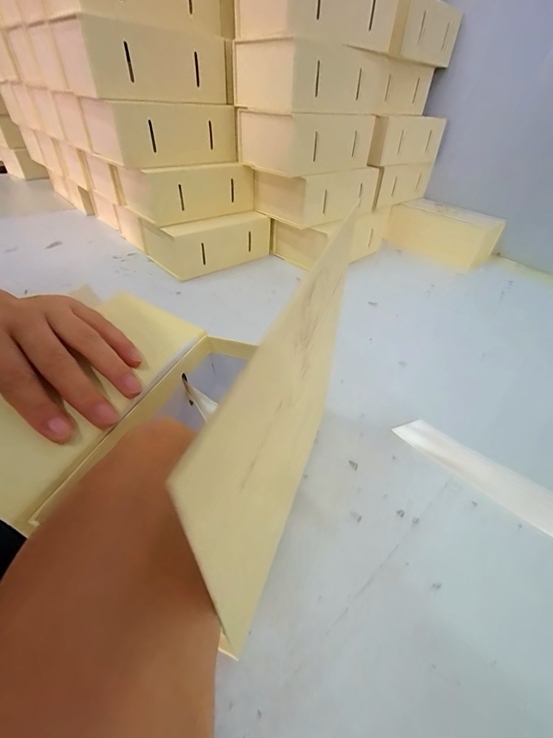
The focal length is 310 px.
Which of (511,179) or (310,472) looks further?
(511,179)

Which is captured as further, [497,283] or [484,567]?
[497,283]

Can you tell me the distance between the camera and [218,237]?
42.5cm

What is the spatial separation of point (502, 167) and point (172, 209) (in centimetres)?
89.8

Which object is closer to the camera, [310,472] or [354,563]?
[354,563]

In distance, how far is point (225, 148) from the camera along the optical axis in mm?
424

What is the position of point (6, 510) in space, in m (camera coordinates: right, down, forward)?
(-0.118, 0.062, 0.137)

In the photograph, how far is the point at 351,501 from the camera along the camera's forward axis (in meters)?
0.212

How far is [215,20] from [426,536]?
0.562 meters

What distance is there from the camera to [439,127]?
1.693 ft

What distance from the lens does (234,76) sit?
0.387m

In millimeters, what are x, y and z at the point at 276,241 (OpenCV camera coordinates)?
(0, -201, 494)

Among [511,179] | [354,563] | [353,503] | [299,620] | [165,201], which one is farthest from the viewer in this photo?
[511,179]

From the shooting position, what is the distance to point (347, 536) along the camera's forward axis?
194mm

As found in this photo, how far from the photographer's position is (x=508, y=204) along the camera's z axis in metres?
0.890

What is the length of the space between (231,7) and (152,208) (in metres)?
0.243

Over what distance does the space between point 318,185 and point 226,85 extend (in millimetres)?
168

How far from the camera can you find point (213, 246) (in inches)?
16.79

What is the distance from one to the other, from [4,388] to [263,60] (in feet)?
1.384

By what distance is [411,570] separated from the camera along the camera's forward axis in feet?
0.598

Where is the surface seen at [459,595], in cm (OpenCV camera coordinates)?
(10.2, 12.6, 17.5)

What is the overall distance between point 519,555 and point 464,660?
0.247 ft

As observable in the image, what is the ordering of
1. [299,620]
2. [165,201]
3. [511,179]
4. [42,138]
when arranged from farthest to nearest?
1. [511,179]
2. [42,138]
3. [165,201]
4. [299,620]
